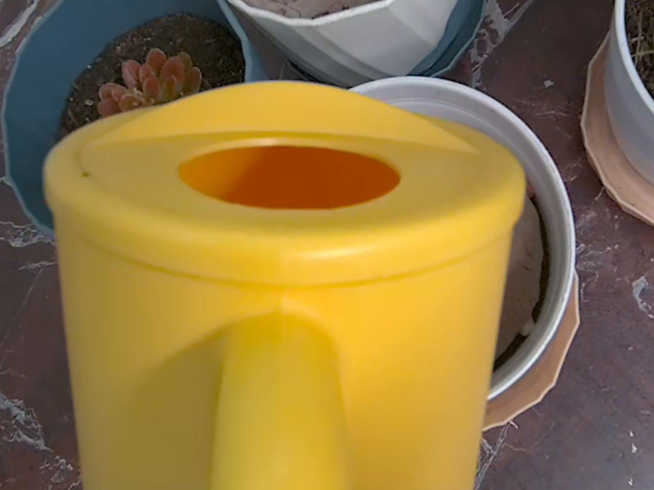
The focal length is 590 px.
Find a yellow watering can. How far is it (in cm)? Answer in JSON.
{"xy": [284, 225], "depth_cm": 8.3}
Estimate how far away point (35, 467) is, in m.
0.400
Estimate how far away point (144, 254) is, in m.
0.085
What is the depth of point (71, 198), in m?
0.095
